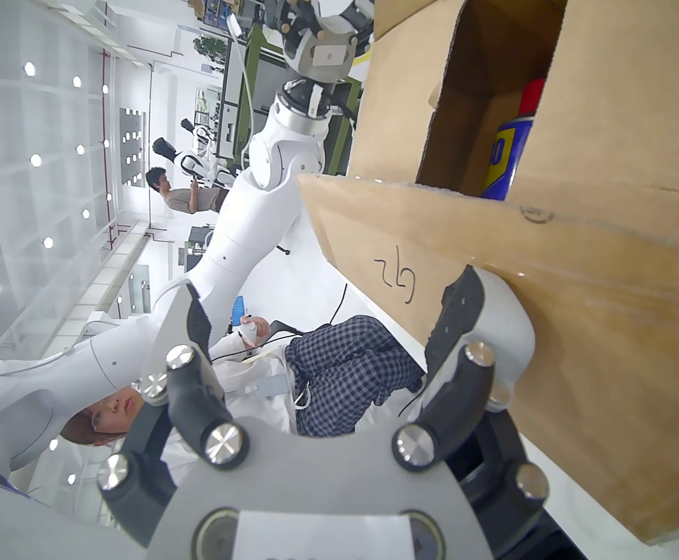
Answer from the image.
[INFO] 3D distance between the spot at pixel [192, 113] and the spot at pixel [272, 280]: 16 ft
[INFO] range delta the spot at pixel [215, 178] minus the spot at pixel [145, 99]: -9 ft
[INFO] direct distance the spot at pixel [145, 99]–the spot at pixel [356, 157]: 24 ft
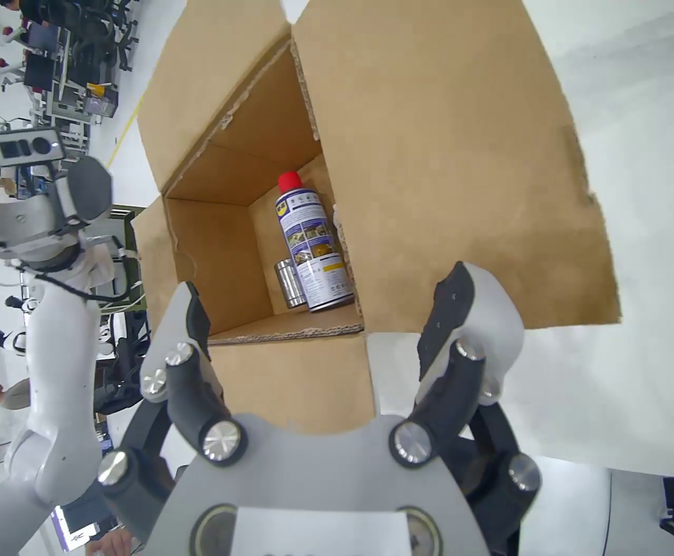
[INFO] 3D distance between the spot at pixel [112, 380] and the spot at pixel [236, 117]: 9 ft
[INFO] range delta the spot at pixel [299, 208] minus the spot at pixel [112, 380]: -6 ft
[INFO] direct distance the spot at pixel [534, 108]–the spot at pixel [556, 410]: 1 ft
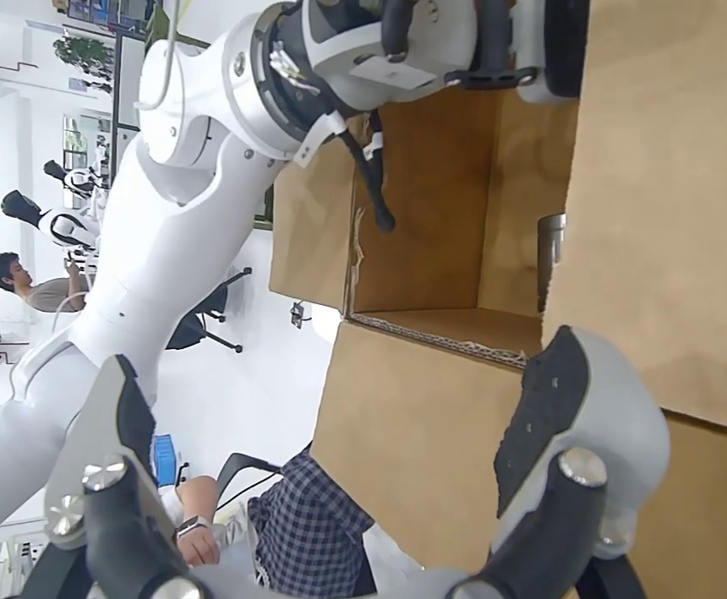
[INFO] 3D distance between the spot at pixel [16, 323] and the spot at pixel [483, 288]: 22 ft
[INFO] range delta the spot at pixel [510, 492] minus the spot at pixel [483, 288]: -1 ft
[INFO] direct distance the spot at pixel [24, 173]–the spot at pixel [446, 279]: 22 ft
